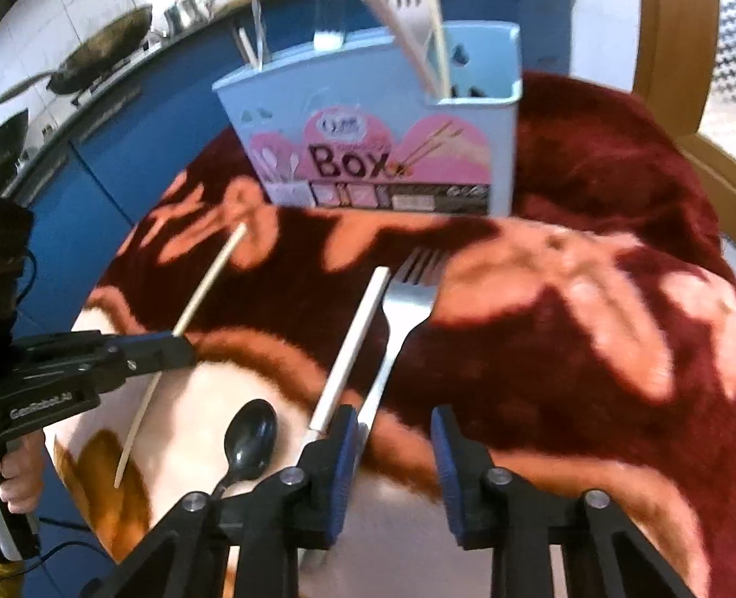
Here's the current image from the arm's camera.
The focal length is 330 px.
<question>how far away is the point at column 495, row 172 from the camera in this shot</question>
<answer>16.8 cm</answer>
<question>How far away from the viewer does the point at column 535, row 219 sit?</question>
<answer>19.8 cm</answer>
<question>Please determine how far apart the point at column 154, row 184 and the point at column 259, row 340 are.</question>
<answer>62.2 cm</answer>
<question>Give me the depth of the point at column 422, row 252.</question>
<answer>18.1 cm</answer>
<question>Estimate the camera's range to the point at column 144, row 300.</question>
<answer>23.1 cm</answer>
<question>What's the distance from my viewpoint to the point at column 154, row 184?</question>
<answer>56.9 cm</answer>
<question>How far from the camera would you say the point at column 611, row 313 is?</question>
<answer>13.0 cm</answer>
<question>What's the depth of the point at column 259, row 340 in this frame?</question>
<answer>17.4 cm</answer>
